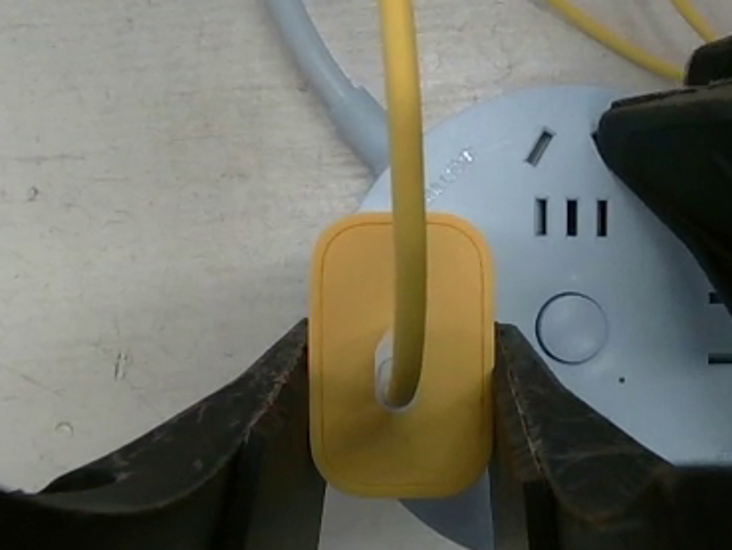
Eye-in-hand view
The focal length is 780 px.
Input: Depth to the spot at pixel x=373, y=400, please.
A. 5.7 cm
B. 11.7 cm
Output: B
